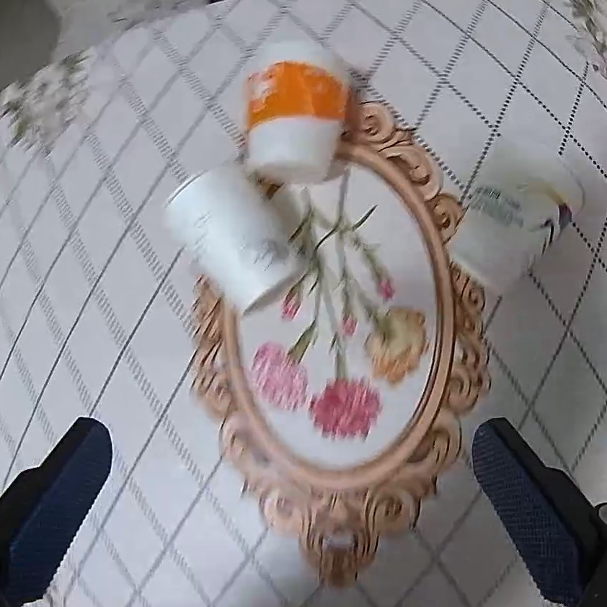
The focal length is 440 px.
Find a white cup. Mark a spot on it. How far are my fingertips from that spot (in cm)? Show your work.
Where the fingertips would meet: pixel (289, 405), depth ≈ 13.1 cm
White cup: pixel (220, 215), depth ≈ 27.3 cm
Forward = object depth - fingertip depth = 27.3 - 13.1 = 14.2 cm
Right of the fingertips ≈ -4.4 cm
Down from the fingertips ≈ -8.1 cm
Straight-line distance = √(forward² + right² + down²) = √(14.2² + (-4.4)² + (-8.1)²) = 16.9 cm
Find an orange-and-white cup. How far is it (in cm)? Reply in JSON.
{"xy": [300, 85], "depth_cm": 27.1}
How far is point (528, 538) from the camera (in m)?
0.076
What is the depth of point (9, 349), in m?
0.365
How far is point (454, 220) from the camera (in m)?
0.305
